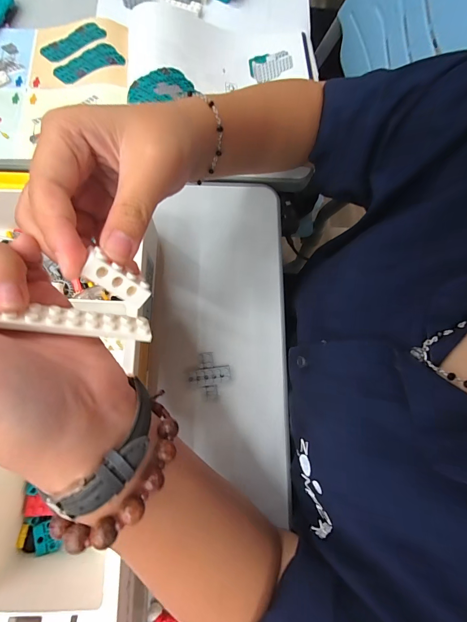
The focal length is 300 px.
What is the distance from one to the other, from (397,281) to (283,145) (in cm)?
16.5

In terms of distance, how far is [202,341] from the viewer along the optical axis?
310 millimetres

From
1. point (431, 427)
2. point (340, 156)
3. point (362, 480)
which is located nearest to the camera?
point (431, 427)

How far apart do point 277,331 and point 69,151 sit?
0.816ft

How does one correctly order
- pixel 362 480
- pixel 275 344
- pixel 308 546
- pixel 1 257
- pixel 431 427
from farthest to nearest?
pixel 275 344
pixel 308 546
pixel 362 480
pixel 431 427
pixel 1 257

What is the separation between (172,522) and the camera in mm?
175

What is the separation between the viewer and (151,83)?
321mm

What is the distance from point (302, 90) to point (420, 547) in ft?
1.144

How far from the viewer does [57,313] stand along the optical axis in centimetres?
12.8

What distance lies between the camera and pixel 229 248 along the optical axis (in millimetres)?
334

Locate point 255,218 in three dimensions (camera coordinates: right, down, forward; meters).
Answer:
(0.022, -0.108, 0.342)

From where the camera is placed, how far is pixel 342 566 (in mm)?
185

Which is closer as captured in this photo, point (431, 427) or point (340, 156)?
point (431, 427)

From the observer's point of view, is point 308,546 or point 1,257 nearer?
point 1,257

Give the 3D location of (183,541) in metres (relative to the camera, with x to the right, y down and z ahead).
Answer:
(-0.031, 0.133, 0.174)

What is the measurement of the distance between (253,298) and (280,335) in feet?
0.160

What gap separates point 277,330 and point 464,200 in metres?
0.188

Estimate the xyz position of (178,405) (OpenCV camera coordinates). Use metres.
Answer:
(-0.058, 0.093, 0.295)

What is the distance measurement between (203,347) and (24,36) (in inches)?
18.04

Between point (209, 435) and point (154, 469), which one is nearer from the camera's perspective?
point (154, 469)

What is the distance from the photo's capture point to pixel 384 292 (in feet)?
0.650

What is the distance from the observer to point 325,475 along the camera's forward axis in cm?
19.6

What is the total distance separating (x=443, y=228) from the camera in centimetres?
18.1
